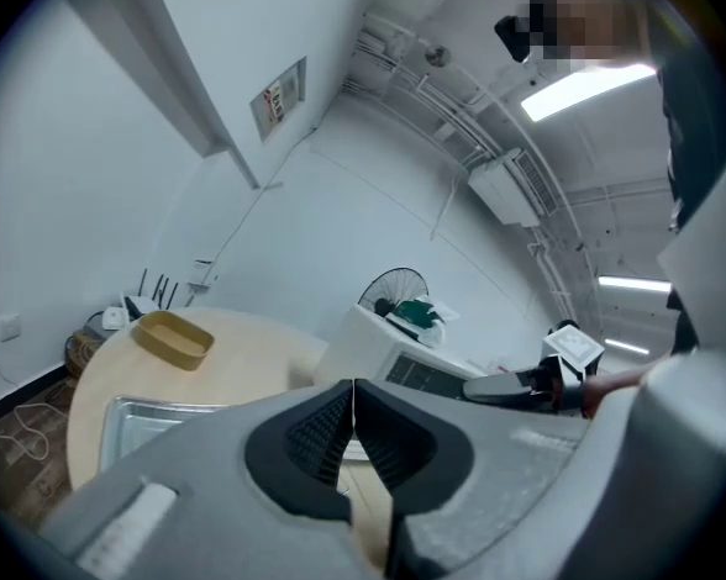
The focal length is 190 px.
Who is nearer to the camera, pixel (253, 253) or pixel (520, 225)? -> pixel (253, 253)
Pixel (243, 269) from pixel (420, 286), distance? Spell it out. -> one hundred fifty-nine centimetres
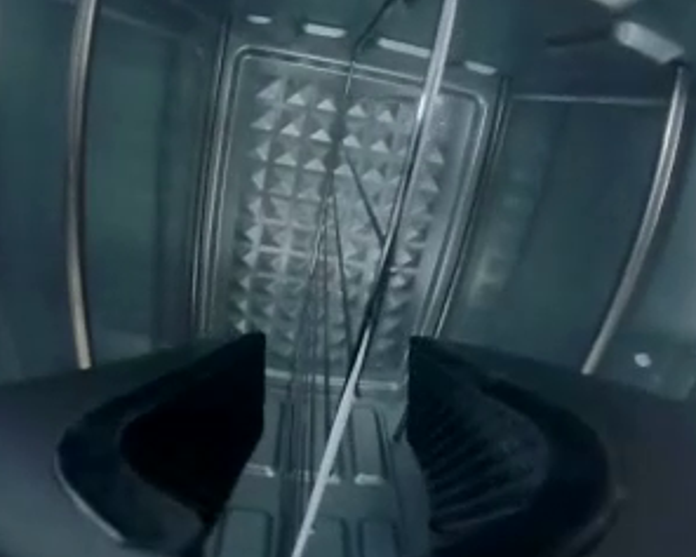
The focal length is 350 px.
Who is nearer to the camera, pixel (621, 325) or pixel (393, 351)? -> pixel (621, 325)
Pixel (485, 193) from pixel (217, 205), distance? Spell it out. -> twenty-two centimetres
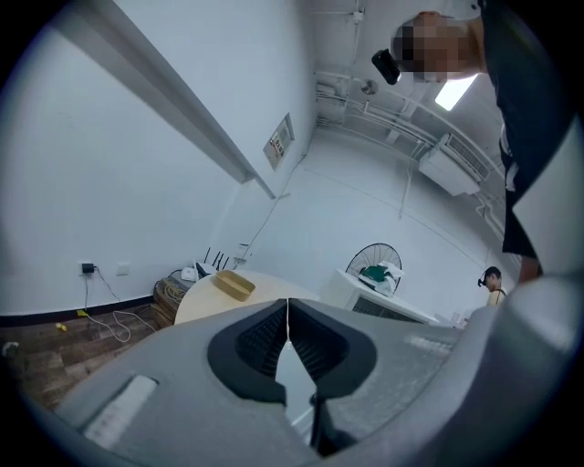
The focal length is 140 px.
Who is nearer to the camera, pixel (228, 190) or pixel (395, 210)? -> pixel (228, 190)
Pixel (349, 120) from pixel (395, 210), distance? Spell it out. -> one hundred sixty-nine centimetres
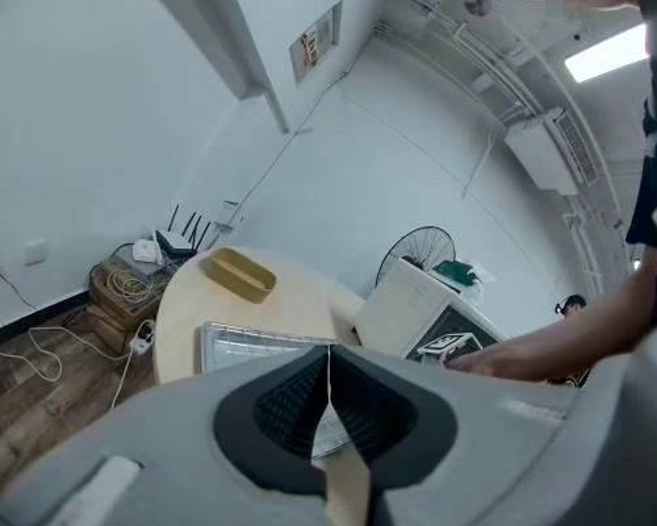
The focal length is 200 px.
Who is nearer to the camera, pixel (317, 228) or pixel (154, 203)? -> pixel (154, 203)
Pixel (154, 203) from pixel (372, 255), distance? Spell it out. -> one hundred seventy-five centimetres
